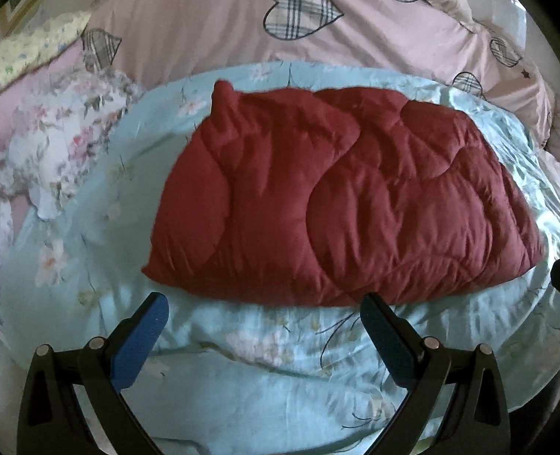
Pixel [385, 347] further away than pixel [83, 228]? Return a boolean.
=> false
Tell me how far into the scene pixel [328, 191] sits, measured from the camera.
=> 0.183 metres
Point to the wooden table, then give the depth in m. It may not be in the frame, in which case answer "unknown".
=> unknown
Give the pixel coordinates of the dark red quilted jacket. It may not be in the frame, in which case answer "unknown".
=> [349, 215]
